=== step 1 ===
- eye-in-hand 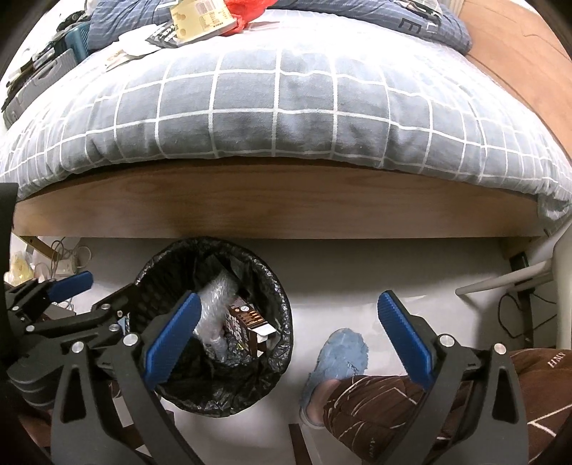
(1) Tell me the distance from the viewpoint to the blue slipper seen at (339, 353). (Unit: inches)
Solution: 18.1 inches.
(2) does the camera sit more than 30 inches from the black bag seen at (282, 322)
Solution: No.
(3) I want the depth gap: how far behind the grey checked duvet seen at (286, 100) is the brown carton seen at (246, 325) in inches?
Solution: 9.1 inches.
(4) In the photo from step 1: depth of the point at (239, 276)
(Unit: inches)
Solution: 15.2 inches.
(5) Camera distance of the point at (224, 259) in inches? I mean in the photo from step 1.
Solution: 14.3 inches.
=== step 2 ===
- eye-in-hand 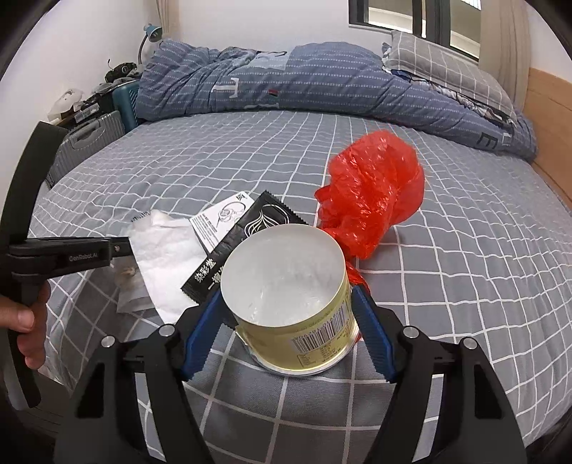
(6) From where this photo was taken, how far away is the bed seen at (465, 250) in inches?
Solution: 8.8 inches.
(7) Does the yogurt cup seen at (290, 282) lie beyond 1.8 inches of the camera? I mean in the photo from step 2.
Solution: Yes.
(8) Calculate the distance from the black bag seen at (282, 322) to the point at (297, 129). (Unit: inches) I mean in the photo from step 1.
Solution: 9.9 inches.
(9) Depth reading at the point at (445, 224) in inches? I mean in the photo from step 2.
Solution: 10.2 inches.
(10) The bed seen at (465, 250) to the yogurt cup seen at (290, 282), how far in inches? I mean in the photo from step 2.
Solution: 10.2 inches.
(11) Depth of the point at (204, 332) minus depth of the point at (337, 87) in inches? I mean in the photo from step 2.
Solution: -22.2 inches.
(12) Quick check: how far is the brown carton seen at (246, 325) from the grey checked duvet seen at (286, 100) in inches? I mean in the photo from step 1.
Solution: 14.4 inches.
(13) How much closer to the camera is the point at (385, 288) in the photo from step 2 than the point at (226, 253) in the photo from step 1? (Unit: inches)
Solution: 6.1 inches.
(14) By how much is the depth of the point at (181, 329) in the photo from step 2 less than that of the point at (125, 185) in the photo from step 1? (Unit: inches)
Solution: 5.6 inches.
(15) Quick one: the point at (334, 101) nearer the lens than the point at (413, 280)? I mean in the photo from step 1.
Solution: Yes.
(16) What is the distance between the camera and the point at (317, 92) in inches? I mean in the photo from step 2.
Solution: 26.2 inches.
